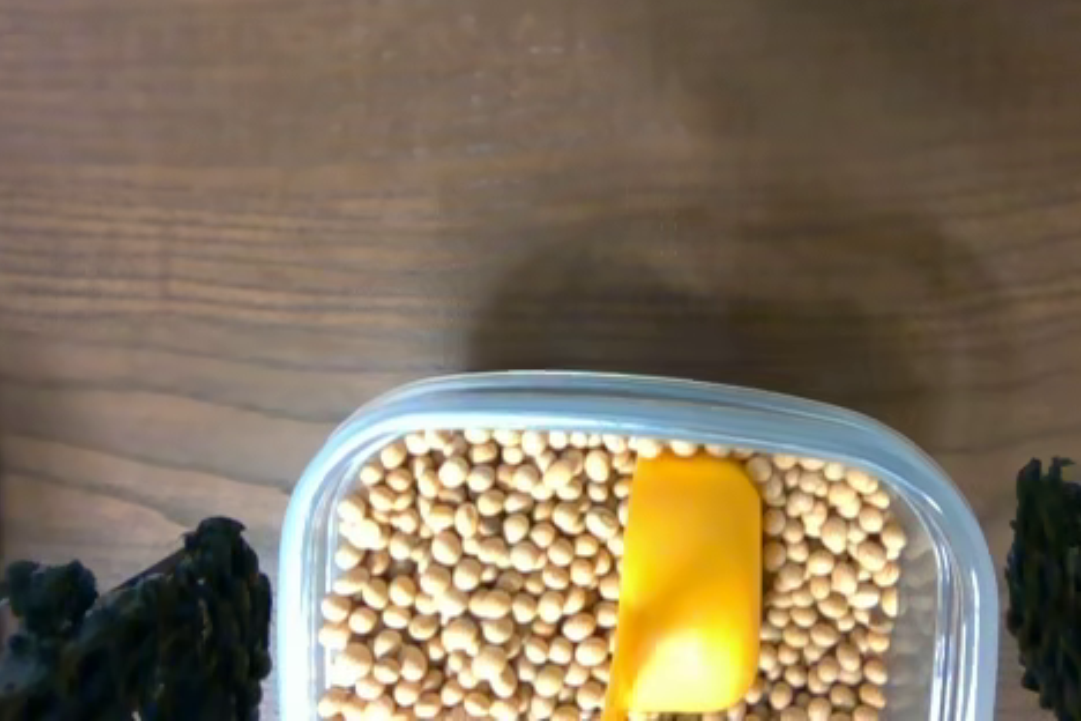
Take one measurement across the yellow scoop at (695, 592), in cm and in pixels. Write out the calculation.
Real size ≈ 3.2 cm
Edges: (621, 584), (759, 600)
Size in pixels = √((759 - 621)² + (600 - 584)²) = 139 px
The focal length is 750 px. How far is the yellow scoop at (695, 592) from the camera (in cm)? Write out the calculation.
Depth = focal length × real size / size in pixels = 750 × 3.2 / 139 = 17.3 cm
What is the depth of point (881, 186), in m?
0.220
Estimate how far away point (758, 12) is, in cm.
22.1
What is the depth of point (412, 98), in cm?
23.4
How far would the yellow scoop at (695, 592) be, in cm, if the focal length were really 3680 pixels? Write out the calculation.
Depth = focal length × real size / size in pixels = 3680 × 3.2 / 139 = 84.7 cm
